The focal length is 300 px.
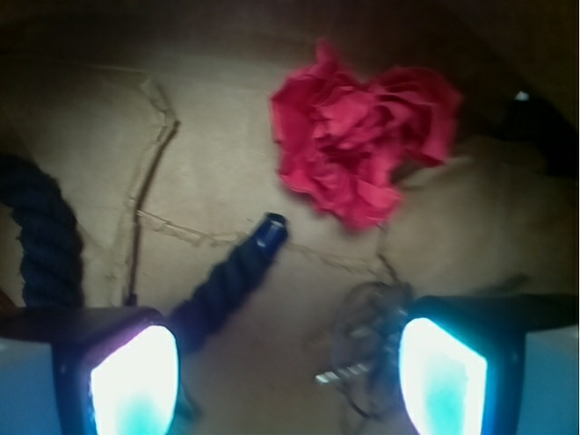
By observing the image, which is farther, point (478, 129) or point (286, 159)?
point (478, 129)

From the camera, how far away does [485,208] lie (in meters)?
0.127

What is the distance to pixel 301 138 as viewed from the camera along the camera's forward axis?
9.6cm

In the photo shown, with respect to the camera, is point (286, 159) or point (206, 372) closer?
point (286, 159)

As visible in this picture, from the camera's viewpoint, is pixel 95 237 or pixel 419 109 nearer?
pixel 419 109

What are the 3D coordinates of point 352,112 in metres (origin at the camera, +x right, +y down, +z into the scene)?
(0.022, -0.031, 0.083)

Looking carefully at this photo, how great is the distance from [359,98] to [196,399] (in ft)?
0.434

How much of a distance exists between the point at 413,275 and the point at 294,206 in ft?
0.200

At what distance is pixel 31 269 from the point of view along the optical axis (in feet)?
0.326

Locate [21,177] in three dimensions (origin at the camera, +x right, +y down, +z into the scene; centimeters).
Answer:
(-9.7, -1.7, 10.6)

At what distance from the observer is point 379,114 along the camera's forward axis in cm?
8.5

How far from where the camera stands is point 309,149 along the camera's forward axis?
0.308 ft

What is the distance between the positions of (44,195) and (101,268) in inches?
1.37

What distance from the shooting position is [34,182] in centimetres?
10.7

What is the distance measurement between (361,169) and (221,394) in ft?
0.357

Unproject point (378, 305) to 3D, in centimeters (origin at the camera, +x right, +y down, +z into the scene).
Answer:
(4.5, 3.7, 13.0)

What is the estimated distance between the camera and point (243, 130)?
0.124 m

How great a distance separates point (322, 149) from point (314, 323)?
0.076 meters

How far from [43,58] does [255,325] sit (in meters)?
0.144

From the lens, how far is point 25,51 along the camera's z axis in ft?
0.373

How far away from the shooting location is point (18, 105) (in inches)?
4.49
